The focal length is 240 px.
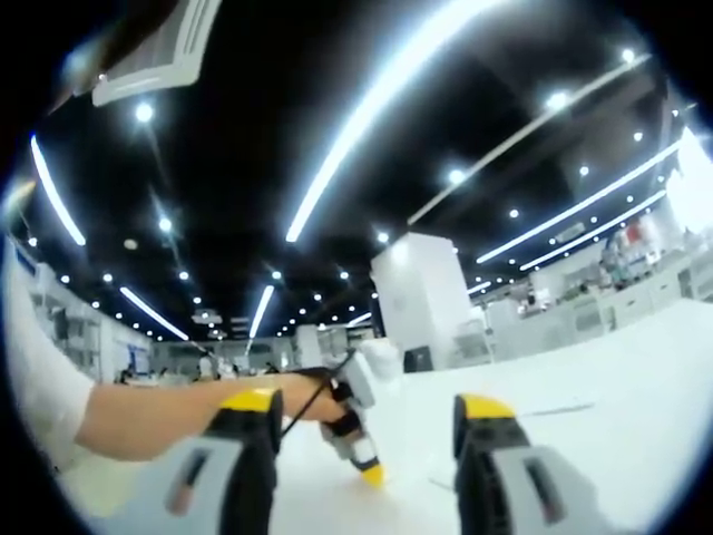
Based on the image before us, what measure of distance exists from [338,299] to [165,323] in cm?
434.9

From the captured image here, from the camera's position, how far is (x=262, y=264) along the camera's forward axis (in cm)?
360.1

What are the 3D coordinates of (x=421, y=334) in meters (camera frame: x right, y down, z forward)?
(0.734, 0.626, 2.993)

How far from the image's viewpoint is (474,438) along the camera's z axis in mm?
64

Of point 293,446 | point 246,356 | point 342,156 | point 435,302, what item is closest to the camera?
point 293,446

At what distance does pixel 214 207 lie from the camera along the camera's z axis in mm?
2240

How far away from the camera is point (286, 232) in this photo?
3044 mm

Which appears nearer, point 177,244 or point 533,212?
point 177,244

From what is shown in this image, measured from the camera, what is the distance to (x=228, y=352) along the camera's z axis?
4.65 metres

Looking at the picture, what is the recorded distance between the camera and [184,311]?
171.15 inches

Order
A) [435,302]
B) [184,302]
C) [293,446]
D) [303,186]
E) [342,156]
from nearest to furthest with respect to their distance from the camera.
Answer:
1. [293,446]
2. [342,156]
3. [303,186]
4. [435,302]
5. [184,302]

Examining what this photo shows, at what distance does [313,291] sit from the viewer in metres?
4.96

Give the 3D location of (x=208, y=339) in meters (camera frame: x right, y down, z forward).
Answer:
(-3.835, 1.267, 4.698)

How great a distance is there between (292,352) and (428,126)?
4.92m

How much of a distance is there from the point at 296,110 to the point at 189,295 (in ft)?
13.55

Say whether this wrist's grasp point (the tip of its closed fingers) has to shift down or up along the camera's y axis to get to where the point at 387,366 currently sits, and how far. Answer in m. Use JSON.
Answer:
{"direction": "down", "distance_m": 0.036}

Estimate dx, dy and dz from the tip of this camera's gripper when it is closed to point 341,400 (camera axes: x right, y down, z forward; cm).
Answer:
(-3.9, 7.3, 11.6)

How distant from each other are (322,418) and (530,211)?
482.8 centimetres

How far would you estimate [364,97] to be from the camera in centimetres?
142.7

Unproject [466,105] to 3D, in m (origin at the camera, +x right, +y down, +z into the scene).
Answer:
(1.010, -1.838, 1.668)

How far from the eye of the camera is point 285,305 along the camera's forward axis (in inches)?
201.14

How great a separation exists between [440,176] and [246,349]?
513.9cm

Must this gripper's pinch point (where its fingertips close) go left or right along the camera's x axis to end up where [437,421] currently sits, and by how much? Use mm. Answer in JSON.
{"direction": "right", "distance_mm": 144}

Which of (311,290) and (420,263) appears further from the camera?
(311,290)

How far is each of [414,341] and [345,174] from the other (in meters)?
2.26

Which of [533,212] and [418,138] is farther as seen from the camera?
[533,212]

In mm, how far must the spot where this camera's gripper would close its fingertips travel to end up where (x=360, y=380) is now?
128
